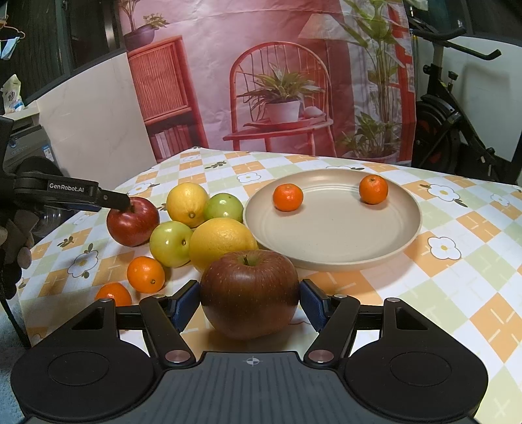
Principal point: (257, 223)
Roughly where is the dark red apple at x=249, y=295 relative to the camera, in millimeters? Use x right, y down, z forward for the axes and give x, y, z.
0, 33, 116
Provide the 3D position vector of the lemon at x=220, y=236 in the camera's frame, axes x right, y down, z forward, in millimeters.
-23, 7, 193
